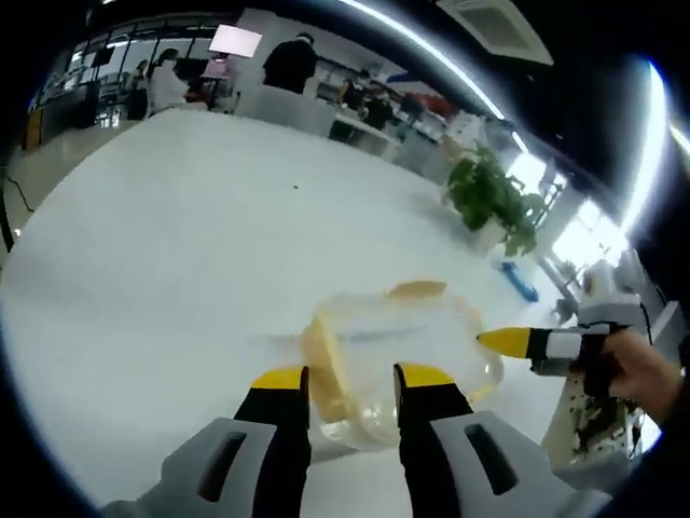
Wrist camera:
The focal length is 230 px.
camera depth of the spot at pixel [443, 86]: 3559 mm.
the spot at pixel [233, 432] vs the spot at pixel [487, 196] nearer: The spot at pixel [233, 432].
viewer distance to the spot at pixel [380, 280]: 312 mm.
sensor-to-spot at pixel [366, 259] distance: 334 mm.
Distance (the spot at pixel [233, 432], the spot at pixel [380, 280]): 276 mm.
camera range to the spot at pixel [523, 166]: 3704 mm.
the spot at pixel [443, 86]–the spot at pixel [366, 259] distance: 5283 mm.
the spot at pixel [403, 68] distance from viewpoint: 3504 mm.
